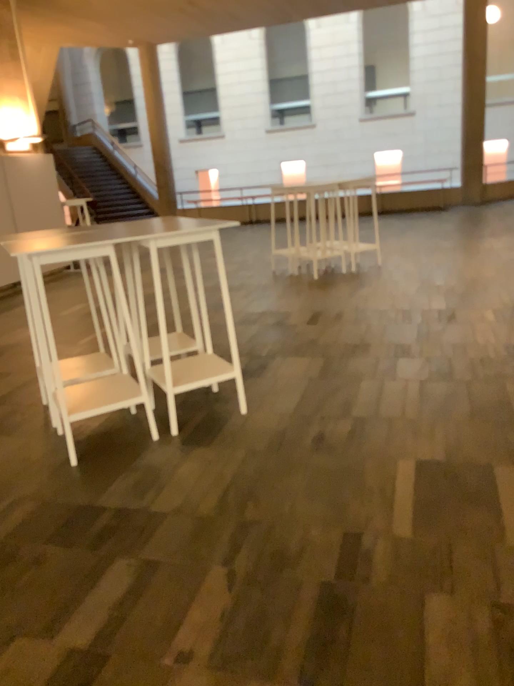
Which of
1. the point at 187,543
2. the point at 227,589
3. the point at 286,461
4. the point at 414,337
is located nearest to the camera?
the point at 227,589

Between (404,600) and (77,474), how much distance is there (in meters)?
1.77

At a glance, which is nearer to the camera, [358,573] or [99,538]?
[358,573]

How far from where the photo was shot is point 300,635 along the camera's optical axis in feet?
6.03

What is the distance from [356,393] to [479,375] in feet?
2.86

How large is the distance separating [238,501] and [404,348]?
2.30 m

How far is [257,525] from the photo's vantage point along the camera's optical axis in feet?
7.94

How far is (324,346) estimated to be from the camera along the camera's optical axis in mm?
4664

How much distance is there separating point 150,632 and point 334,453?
1.36 meters

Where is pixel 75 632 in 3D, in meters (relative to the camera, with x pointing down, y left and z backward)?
(1.01, 0.61, -1.92)

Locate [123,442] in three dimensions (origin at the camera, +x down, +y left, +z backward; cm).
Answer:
(61, 76, -325)

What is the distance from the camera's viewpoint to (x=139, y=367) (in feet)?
11.3

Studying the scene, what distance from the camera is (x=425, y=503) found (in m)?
2.46

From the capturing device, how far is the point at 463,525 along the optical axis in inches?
90.7

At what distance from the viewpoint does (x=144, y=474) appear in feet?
9.50

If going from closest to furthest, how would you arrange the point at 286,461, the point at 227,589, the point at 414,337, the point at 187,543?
the point at 227,589, the point at 187,543, the point at 286,461, the point at 414,337

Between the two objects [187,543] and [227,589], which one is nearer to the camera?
[227,589]

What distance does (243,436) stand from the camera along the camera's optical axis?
10.6ft

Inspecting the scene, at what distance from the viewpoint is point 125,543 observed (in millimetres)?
2371

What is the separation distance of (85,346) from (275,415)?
1.77m

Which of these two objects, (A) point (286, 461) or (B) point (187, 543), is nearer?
(B) point (187, 543)

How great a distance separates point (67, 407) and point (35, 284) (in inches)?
29.4

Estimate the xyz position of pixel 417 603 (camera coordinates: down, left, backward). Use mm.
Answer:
(909, -551, -1923)
